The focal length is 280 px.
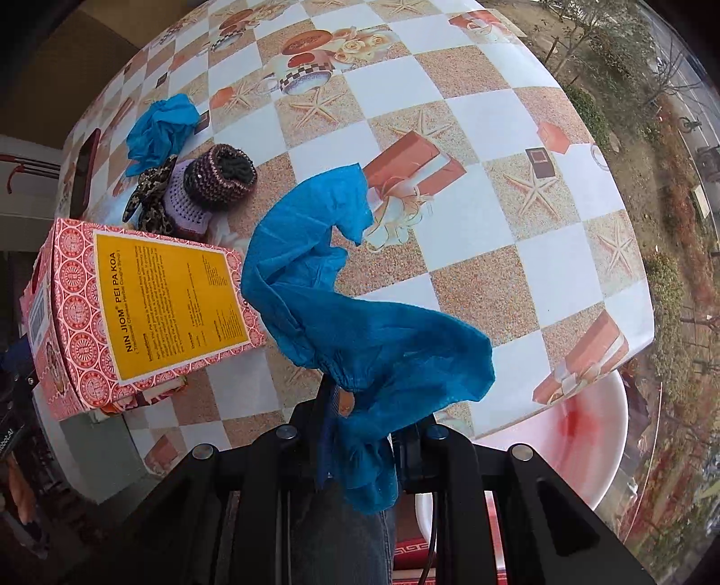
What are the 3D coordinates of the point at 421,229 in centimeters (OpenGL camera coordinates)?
(4.0, 5.3, -17.9)

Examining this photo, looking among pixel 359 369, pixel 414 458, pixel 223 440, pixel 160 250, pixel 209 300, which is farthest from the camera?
pixel 223 440

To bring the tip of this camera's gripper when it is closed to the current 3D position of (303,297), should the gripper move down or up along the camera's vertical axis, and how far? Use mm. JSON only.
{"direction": "up", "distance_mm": 40}

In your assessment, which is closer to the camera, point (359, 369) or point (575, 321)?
point (359, 369)

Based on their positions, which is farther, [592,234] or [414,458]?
[592,234]

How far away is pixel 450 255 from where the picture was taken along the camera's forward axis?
177 millimetres

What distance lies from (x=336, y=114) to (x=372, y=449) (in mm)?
224

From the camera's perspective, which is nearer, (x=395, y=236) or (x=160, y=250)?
(x=160, y=250)

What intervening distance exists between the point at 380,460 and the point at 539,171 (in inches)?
8.41

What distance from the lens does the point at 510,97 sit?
0.512ft

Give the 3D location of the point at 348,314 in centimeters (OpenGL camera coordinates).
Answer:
(-0.5, -0.2, -9.2)

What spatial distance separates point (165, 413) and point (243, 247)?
0.19 m

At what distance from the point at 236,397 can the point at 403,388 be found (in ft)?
0.57

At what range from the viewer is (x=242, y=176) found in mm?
171

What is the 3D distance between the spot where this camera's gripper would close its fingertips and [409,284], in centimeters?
8.0

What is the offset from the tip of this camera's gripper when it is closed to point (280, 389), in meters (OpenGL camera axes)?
(-0.064, -0.025, -0.068)

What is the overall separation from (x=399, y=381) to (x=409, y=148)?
167 millimetres

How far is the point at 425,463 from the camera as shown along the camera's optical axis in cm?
7.0

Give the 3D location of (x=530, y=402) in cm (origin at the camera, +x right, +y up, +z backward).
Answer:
(12.3, -7.0, -16.8)

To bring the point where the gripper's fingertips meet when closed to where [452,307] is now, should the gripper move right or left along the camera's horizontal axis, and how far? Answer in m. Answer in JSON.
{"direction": "right", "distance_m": 0.058}

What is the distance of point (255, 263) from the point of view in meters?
0.09

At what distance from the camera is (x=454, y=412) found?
176 mm

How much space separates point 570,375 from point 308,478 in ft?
0.65

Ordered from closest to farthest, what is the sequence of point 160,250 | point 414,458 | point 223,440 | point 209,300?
1. point 414,458
2. point 160,250
3. point 209,300
4. point 223,440

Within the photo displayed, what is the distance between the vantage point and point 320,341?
0.10 m

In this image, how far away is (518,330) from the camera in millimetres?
170

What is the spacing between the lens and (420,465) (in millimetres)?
69
